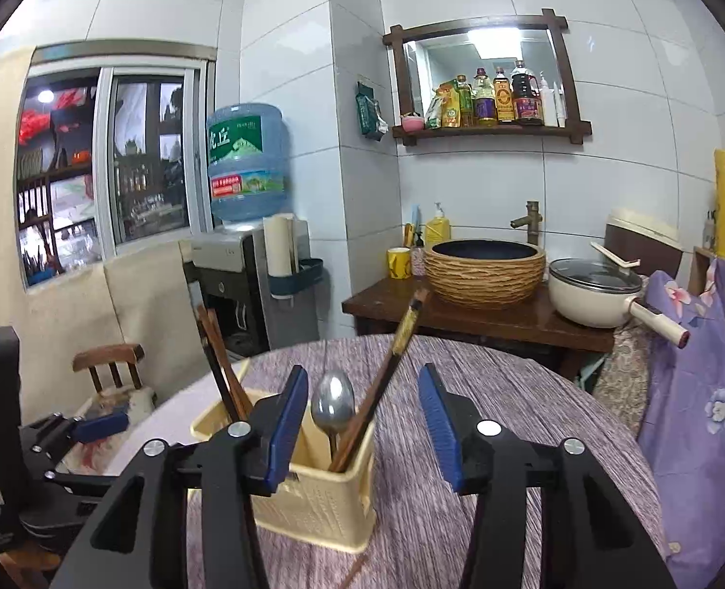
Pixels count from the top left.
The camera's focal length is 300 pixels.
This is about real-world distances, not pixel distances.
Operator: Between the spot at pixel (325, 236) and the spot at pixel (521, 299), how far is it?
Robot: ~63.4cm
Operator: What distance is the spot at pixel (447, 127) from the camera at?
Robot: ~92.1cm
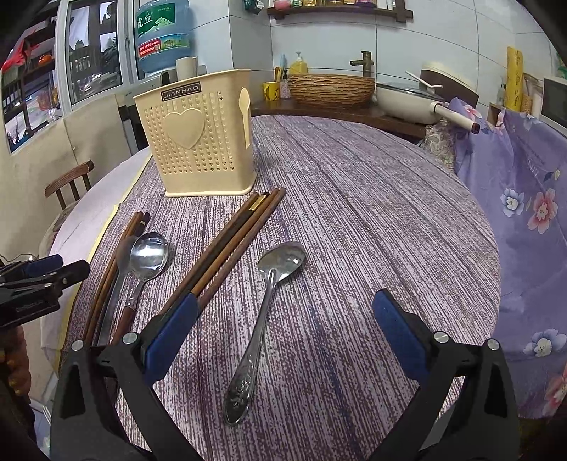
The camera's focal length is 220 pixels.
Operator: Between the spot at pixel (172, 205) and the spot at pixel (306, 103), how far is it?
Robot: ~73.4cm
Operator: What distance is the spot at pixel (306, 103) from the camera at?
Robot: ~77.1cm
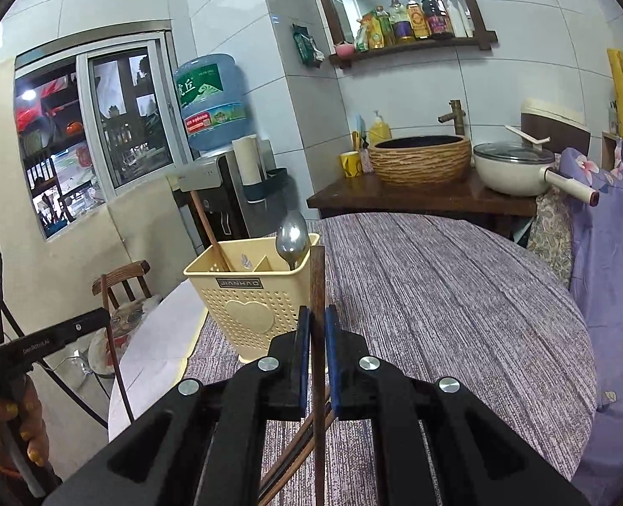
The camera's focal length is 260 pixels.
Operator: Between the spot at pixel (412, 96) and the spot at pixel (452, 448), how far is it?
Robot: ~121.3cm
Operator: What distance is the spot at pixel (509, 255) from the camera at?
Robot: ~37.2cm
